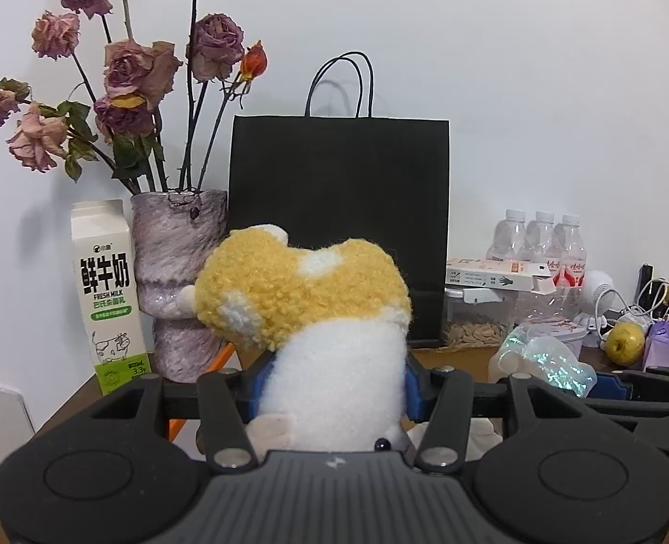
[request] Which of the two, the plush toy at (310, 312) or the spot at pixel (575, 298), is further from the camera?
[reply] the spot at pixel (575, 298)
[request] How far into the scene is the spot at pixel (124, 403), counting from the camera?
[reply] 3.1 inches
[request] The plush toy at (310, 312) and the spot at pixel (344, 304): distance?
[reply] 0.5 inches
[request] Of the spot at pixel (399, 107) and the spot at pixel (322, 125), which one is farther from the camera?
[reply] the spot at pixel (399, 107)
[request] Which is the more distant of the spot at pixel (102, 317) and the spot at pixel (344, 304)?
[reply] the spot at pixel (102, 317)
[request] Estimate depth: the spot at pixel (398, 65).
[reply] 18.1 inches
